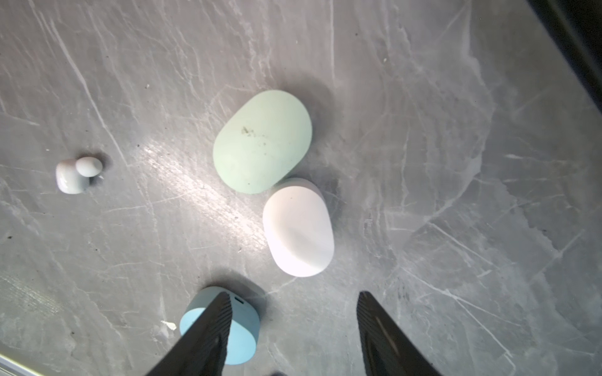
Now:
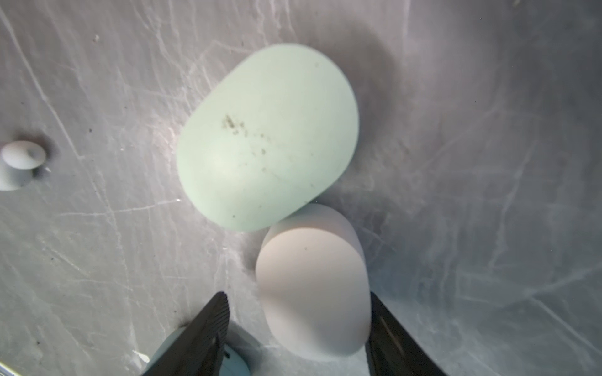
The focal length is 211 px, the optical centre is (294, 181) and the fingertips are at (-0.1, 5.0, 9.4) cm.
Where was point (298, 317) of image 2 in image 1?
[291, 243]
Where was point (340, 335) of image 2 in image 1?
[317, 255]
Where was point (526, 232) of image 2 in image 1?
[416, 181]
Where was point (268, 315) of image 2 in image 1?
[272, 247]
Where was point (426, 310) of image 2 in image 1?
[371, 242]
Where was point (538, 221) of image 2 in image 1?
[421, 173]
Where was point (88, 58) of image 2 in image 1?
[141, 98]
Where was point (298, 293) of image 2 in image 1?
[289, 227]
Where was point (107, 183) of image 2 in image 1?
[148, 182]
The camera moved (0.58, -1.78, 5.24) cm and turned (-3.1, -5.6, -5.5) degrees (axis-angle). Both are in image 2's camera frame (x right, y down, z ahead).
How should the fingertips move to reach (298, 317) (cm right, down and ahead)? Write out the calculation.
Same point in image 1: (291, 243)
Lens distortion: small
With the camera's turn undone = (291, 243) rotated by (3.1, 5.6, 5.5) degrees = (306, 231)
Shift in y = 231 - 317 = -86 px
Pixels from centre = 231 - 181 = 50 px
Depth = (focal length * move down - pixels from centre * move ahead) / shift = (211 * (-1.78) - 50 * 5.24) / (-86) = (-375.58 - 262) / (-86) = -637.58 / (-86) = 7.4 cm
Right of the camera ~ 0.2 cm
Down from the camera ~ 4.5 cm
Offset = (right, down, depth) - fingertips = (0.2, 4.5, 7.4) - (-0.1, 5.0, 9.4) = (0.3, -0.5, -2.0) cm
Between the fingers? maybe
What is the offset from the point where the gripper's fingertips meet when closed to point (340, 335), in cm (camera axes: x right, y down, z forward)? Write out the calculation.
Same point in image 1: (317, 255)
Lens distortion: small
With the camera's turn undone = (317, 255) rotated by (3.1, 5.6, 5.5) degrees = (331, 246)
Shift in y = 246 - 335 = -89 px
Pixels from centre = 246 - 181 = 65 px
Depth = (focal length * move down - pixels from centre * move ahead) / shift = (211 * (-1.78) - 65 * 5.24) / (-89) = (-375.58 - 340.6) / (-89) = -716.18 / (-89) = 8.0 cm
Right of the camera ~ 1.8 cm
Down from the camera ~ 5.5 cm
Offset = (right, down, depth) - fingertips = (1.8, 5.5, 8.0) - (-0.1, 5.0, 9.4) = (1.9, 0.5, -1.4) cm
Between the fingers? yes
